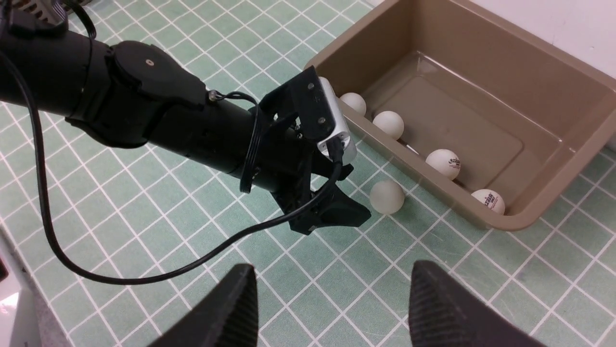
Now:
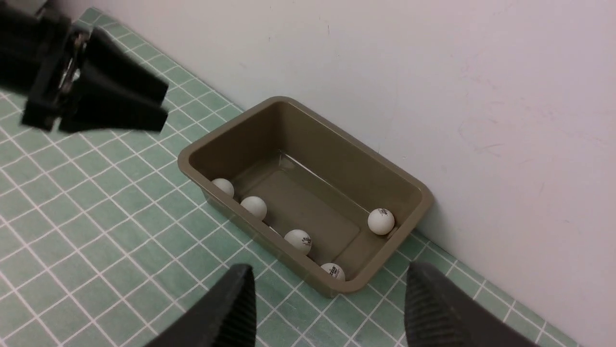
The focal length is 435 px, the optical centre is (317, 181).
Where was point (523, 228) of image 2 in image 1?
out of view
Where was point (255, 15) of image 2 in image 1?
out of view
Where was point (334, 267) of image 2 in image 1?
[490, 194]
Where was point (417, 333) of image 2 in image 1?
on the gripper
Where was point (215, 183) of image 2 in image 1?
[344, 99]
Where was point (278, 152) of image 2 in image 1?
[416, 54]
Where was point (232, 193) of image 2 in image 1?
[363, 110]
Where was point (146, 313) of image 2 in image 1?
[283, 240]
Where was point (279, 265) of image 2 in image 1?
[421, 191]
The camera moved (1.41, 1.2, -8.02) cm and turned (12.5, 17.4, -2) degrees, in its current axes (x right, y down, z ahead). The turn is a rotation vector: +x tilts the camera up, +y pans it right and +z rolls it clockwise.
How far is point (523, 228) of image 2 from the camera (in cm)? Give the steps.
In image 1: out of view, so can't triangulate
Estimated depth ~ 56.4 cm
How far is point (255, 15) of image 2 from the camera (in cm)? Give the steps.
In image 1: out of view, so can't triangulate
Estimated depth ~ 68.0 cm
